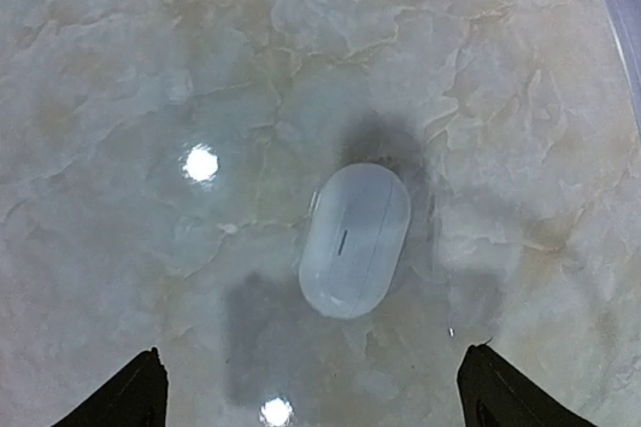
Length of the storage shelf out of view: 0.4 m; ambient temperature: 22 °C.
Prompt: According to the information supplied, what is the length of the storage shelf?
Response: 0.4 m

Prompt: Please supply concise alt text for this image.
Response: White oblong case on a marbled surface

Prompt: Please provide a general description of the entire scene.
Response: A white, rounded oblong case rests on a glossy, marble-patterned surface in beige and grey tones. Two dark gripper fingers extend into view from the lower left and lower right. Bright reflections of light and soft shadows appear on the surface.

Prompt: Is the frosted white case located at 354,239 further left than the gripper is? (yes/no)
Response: No

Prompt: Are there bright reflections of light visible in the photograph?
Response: Yes, bright reflections of light are visible.

